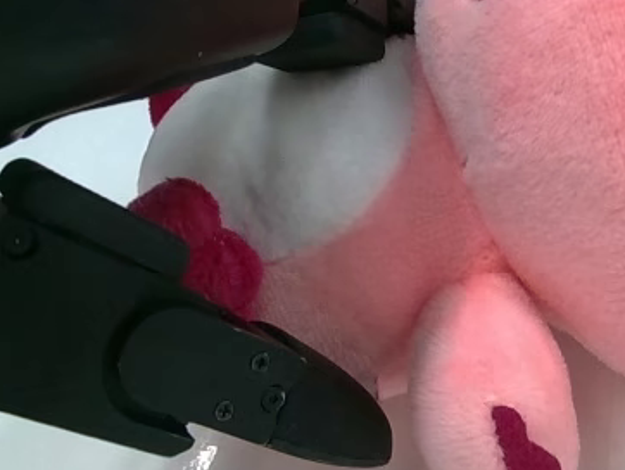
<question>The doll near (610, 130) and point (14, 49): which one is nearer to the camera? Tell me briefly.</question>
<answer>Closer: point (14, 49)</answer>
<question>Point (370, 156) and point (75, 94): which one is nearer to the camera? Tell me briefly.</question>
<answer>Closer: point (75, 94)</answer>
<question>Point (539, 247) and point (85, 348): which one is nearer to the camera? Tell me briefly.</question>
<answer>Closer: point (85, 348)</answer>
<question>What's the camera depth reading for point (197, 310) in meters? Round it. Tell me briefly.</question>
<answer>0.09 m or so.</answer>
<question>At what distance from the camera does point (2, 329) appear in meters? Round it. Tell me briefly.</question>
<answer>0.08 m.</answer>
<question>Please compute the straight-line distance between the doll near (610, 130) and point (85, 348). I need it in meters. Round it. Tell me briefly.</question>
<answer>~0.08 m</answer>
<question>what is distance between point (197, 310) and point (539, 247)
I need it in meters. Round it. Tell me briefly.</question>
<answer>Best guess: 0.06 m.</answer>
